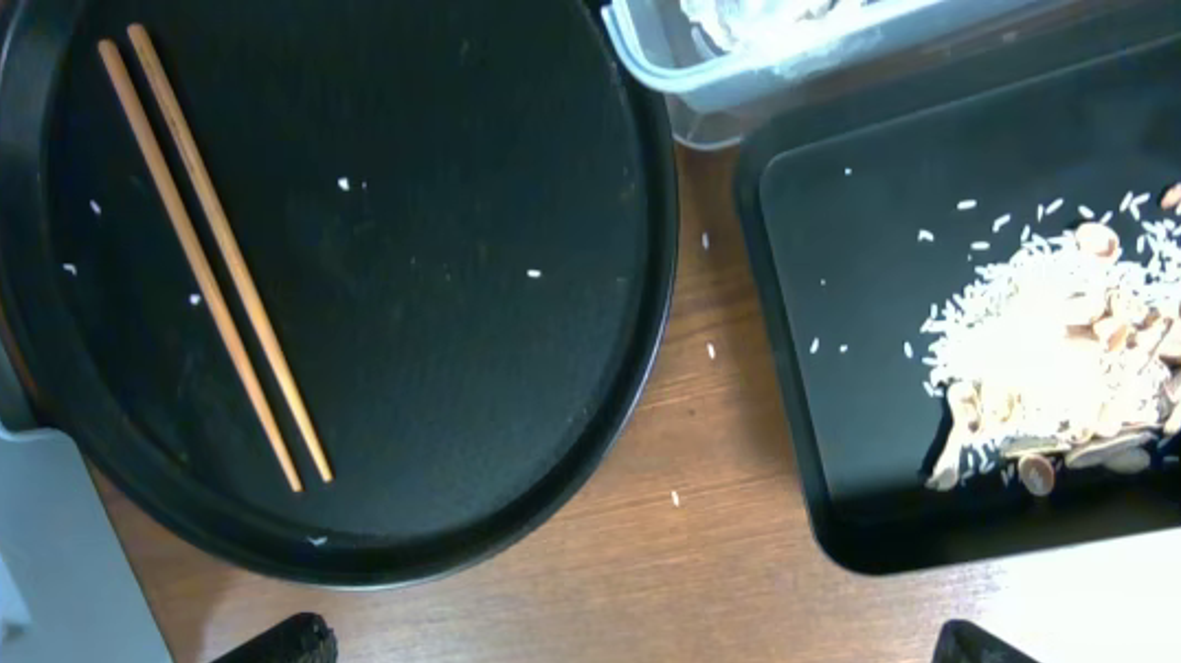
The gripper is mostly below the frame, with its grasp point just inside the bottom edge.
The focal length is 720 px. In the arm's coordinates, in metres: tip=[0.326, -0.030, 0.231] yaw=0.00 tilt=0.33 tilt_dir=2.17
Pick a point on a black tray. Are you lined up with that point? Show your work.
Black tray: at (462, 102)
Going straight down, the gripper lands at: (730, 391)
Error right in the image ≈ -0.124 m
Error up in the image ≈ 0.129 m
Image right, in the arm's axes = (cos(yaw), sin(yaw)) = (cos(0.00), sin(0.00)) = (1.000, 0.000)
Image up, in the arm's axes = (-sin(yaw), cos(yaw)) = (0.000, 1.000)
Move = error right * image right + error up * image up = -0.124 * (1.000, 0.000) + 0.129 * (0.000, 1.000) = (-0.124, 0.129) m
Goal = tip + move = (0.326, -0.030) + (-0.124, 0.129) = (0.202, 0.099) m
Length of the move = sqrt((-0.124)^2 + 0.129^2) = 0.179 m
Lined up (within 0.02 m)? 0.179 >= 0.02, so no
